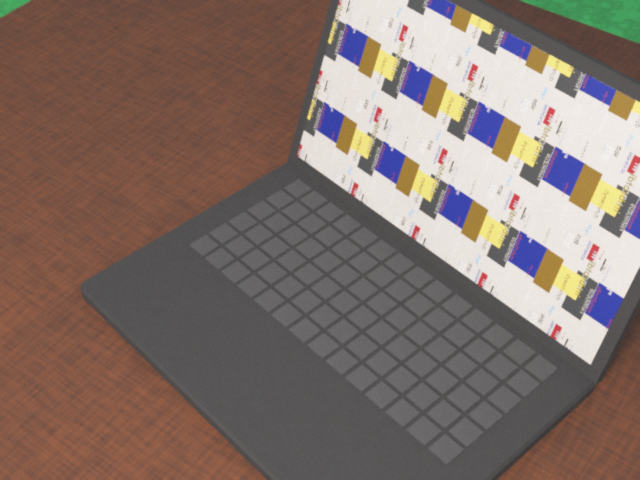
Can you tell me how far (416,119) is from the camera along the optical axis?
73.5 centimetres

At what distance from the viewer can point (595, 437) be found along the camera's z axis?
65.9cm

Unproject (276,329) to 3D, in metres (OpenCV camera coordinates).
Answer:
(-0.030, 0.063, 0.709)

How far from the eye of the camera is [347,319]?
71.6 centimetres

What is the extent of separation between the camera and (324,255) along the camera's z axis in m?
0.759

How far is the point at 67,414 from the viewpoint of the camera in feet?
2.207

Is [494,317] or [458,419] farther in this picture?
[494,317]

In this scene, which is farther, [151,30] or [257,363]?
[151,30]

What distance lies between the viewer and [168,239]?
773 millimetres

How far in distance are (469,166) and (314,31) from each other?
0.342 metres

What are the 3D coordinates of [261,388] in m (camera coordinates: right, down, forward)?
(-0.039, 0.099, 0.673)

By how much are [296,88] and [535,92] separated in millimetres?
316

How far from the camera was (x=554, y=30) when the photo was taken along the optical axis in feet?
3.270

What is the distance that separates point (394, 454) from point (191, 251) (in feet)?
0.754

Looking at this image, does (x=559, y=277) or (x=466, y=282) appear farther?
(x=466, y=282)

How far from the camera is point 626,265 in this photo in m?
0.642

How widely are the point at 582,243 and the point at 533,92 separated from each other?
0.341 feet
